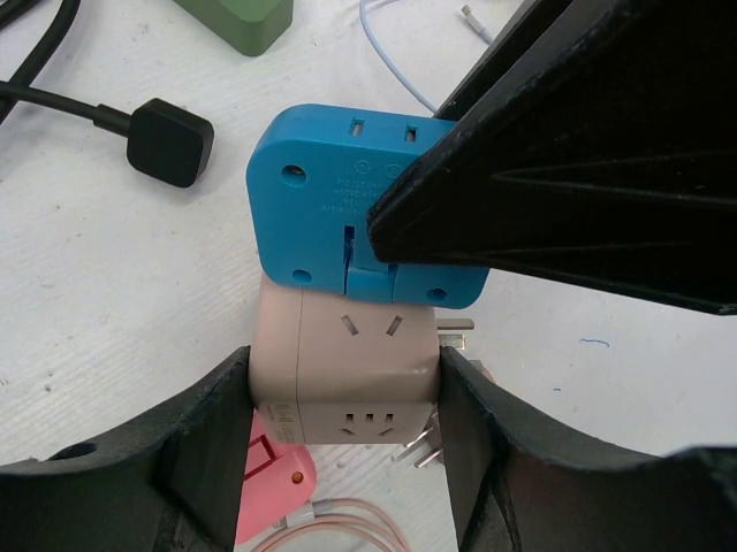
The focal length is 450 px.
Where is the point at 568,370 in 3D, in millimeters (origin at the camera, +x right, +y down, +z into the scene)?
(125, 59, 290)

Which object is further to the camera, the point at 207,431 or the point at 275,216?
the point at 275,216

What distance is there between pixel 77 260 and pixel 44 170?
0.050 metres

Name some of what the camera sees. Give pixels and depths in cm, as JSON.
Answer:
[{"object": "beige socket cube", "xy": [347, 380], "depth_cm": 12.7}]

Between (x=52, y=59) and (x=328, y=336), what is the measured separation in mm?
233

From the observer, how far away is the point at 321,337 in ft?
0.426

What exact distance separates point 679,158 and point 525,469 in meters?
0.057

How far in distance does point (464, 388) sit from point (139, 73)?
0.826ft

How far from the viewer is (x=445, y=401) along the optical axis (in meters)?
0.126

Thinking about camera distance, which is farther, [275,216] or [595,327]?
[595,327]

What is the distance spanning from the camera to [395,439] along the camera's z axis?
158 mm

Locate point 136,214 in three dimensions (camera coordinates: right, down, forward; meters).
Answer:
(-0.126, -0.034, 0.234)

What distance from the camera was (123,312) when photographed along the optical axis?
22.5 cm

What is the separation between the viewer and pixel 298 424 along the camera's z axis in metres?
0.144

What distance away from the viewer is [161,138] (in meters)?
0.213

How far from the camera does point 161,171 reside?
0.222m

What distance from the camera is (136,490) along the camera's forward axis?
63 mm

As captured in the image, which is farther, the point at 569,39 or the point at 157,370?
the point at 157,370
